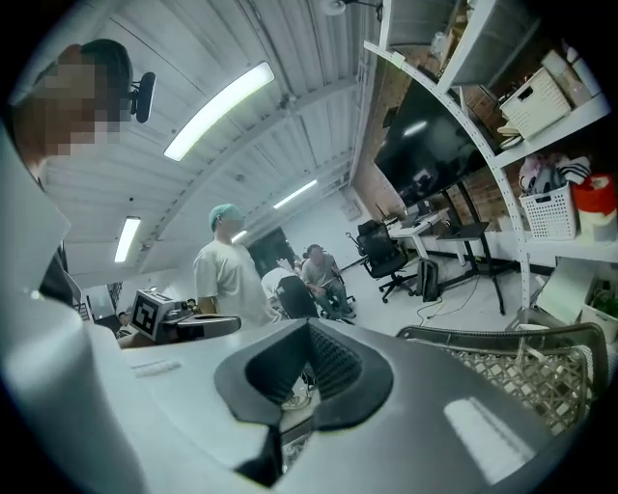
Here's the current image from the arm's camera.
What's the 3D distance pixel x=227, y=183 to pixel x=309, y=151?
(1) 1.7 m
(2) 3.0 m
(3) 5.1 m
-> 1
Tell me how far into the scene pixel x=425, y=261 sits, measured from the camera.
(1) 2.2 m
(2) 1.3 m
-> 2
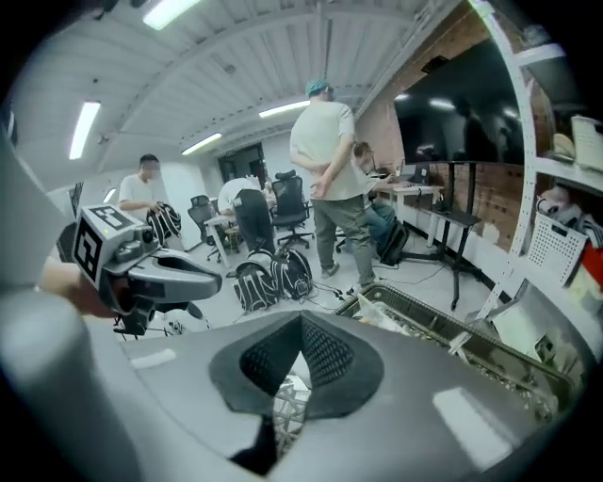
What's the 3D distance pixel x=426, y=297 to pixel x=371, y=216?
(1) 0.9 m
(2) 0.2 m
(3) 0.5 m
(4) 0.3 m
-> 1
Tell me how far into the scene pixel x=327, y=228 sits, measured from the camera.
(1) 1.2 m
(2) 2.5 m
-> 1
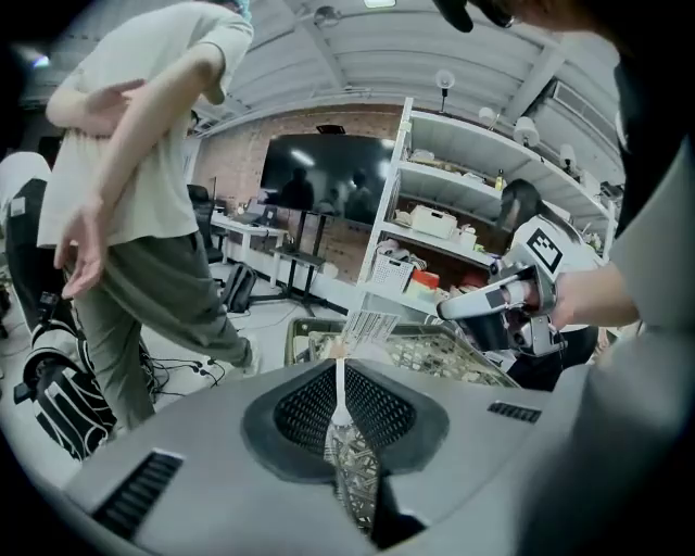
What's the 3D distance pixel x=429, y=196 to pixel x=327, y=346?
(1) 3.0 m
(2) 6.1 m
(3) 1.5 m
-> 3
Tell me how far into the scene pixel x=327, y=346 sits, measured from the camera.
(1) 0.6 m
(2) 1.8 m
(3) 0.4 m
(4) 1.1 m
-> 3
